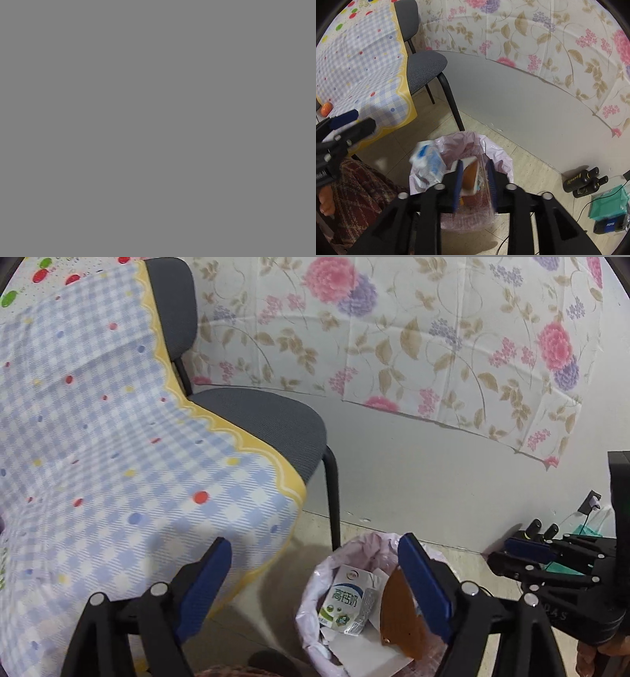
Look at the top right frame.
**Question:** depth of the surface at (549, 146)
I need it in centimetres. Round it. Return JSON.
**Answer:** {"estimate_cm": 48}

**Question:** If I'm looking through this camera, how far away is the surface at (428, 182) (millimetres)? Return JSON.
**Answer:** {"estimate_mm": 320}

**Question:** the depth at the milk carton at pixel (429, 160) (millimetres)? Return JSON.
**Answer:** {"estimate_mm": 333}

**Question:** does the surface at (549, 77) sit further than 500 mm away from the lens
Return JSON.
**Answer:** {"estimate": false}

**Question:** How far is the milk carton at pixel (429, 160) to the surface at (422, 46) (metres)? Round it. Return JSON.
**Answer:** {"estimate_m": 0.70}

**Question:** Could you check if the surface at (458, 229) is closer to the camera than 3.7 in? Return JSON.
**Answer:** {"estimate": false}

